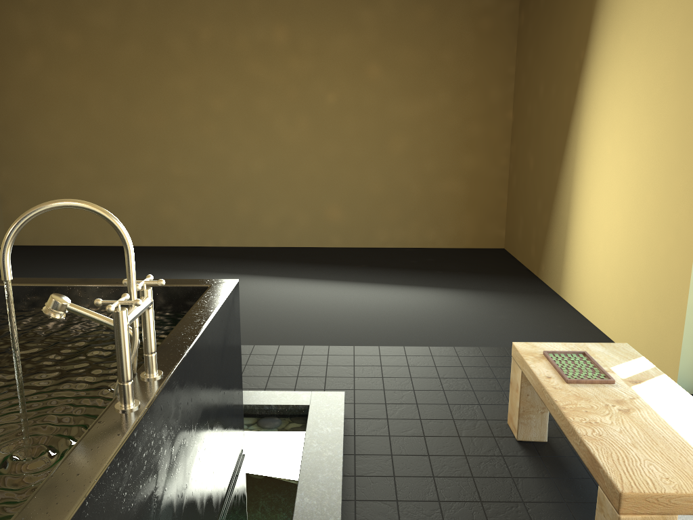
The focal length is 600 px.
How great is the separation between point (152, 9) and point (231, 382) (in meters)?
5.07

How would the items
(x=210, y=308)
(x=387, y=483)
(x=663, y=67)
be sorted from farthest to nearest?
(x=663, y=67) > (x=387, y=483) > (x=210, y=308)

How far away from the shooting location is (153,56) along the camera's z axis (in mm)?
6185

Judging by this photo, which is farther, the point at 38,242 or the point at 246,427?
the point at 38,242

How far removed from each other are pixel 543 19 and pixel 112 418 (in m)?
5.16

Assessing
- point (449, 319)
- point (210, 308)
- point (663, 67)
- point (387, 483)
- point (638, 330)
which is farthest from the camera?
point (449, 319)

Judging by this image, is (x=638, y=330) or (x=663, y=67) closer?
(x=663, y=67)

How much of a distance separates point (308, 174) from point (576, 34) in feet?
9.80

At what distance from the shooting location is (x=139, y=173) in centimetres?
645

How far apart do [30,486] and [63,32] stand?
6052 millimetres

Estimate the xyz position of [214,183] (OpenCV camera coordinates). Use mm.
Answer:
(-1418, -722, 6463)

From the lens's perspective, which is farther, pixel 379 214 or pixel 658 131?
pixel 379 214

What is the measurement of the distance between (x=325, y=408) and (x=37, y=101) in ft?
17.3

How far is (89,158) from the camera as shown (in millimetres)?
6414

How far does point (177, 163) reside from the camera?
6420mm

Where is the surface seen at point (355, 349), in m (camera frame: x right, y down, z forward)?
(0.06, 0.60, 3.67)

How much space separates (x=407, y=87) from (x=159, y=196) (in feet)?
9.47

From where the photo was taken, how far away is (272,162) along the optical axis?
6.41 metres

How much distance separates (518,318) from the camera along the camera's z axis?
4.26 meters

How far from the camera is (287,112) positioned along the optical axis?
6.29m

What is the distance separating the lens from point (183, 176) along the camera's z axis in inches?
254

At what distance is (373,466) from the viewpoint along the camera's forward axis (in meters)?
2.44

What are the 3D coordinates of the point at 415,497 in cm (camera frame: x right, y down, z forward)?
(26, 92, 223)
